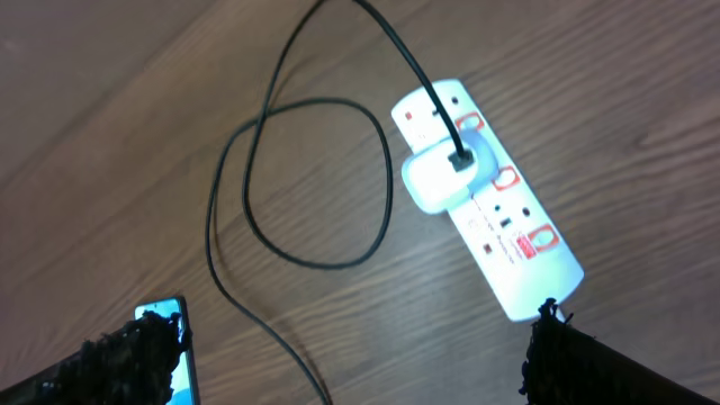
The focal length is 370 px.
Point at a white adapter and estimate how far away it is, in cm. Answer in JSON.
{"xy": [441, 186], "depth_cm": 27.6}
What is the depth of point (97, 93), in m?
0.498
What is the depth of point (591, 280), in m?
0.285
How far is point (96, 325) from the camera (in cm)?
47.4
